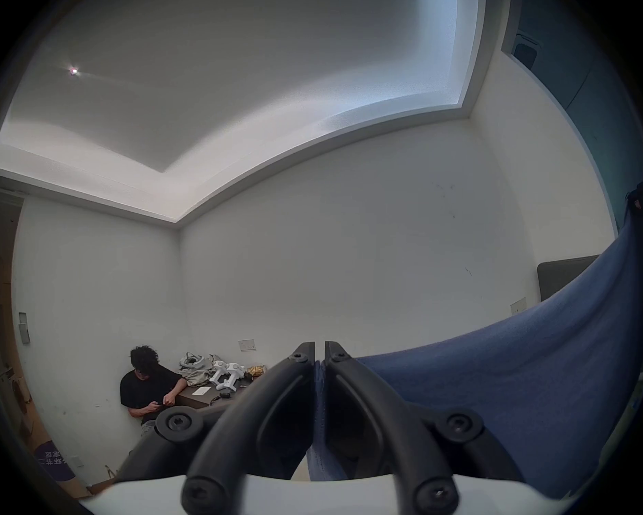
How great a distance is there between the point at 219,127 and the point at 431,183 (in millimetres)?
1733

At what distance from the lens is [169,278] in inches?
64.92

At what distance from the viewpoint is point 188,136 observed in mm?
1172

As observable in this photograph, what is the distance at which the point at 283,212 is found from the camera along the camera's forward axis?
1500 millimetres

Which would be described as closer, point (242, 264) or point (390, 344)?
point (390, 344)

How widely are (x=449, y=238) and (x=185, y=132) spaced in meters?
2.179

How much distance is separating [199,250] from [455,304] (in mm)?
2294

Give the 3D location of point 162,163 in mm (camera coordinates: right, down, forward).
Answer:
(-1474, -881, 1271)

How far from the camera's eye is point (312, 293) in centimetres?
136.9

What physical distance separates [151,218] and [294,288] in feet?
5.543

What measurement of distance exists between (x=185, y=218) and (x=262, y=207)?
96.1 centimetres

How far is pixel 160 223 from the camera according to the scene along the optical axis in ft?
5.314

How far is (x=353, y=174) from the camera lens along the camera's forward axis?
4.493 ft

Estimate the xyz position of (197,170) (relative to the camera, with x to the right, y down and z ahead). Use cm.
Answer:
(-122.8, -87.0, 155.7)

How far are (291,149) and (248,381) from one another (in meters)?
1.817

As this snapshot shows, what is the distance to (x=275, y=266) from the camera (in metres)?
1.473

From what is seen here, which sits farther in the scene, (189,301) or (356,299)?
(189,301)

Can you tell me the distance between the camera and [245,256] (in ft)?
5.123

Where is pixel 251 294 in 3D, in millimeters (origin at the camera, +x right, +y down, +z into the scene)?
(-573, 305, 1513)

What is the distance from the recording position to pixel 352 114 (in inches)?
51.87

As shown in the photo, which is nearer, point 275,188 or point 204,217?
point 275,188
